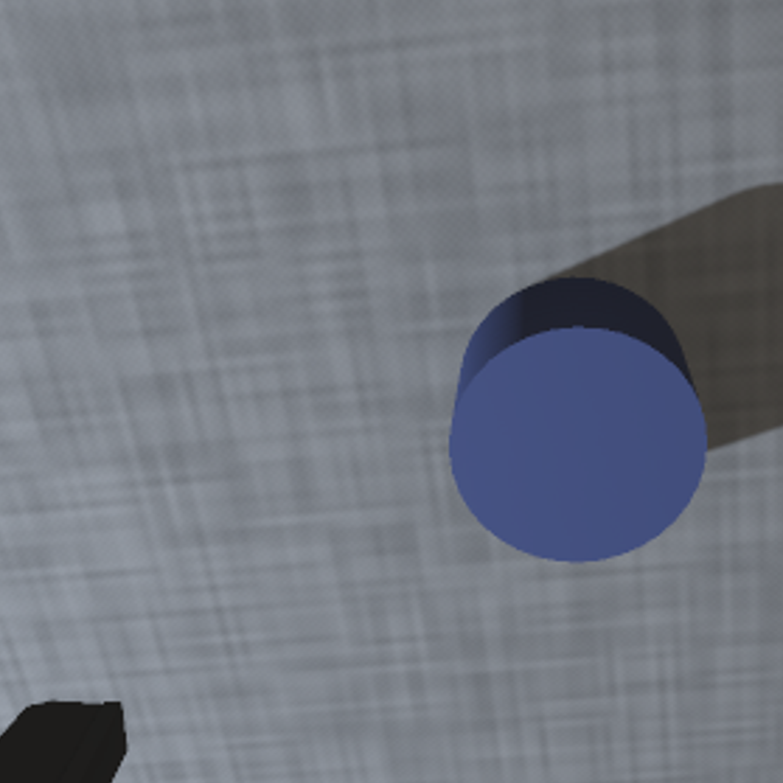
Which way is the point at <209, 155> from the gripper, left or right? left
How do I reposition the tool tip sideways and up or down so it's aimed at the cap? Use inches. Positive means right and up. (0.4, 0.2)
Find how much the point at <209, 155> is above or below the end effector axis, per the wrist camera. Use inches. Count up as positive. 1.5
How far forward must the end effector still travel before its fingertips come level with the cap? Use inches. 2.7
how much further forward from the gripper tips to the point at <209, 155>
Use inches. 3.6
